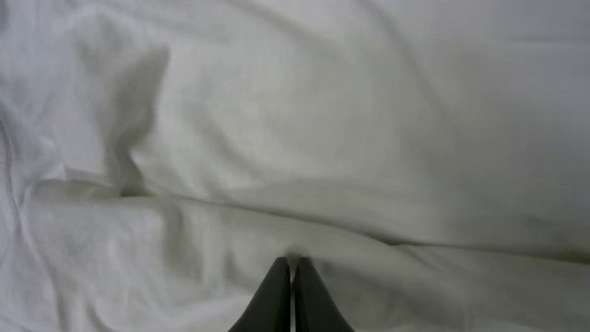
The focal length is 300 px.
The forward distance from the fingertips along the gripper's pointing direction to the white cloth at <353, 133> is 4.6 cm.
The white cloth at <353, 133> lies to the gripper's right.
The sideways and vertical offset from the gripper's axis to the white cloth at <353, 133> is 2.5 cm right and 3.0 cm up.
